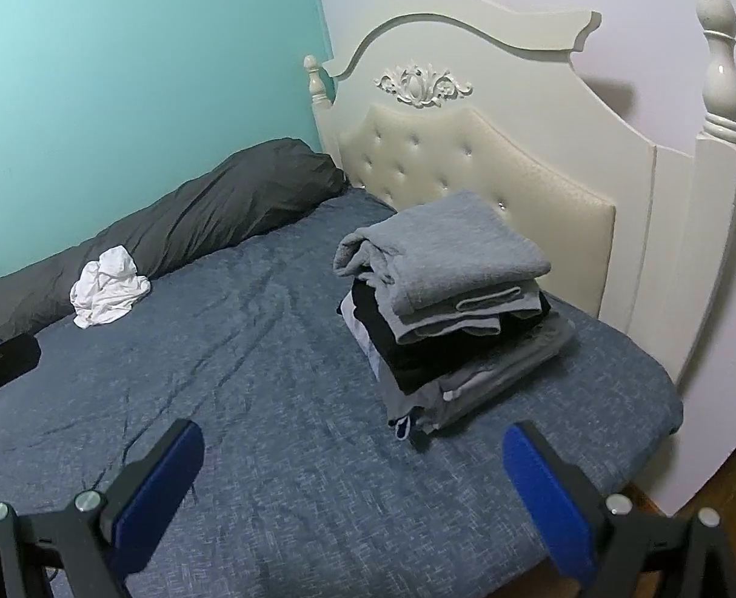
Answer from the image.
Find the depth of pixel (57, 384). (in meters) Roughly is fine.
0.72 m
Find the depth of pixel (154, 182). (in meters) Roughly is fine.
1.24 m
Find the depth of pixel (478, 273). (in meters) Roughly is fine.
0.38 m
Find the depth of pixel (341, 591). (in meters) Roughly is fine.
0.32 m
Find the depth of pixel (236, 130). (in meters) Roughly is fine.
1.31 m
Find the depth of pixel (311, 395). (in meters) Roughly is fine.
0.61 m
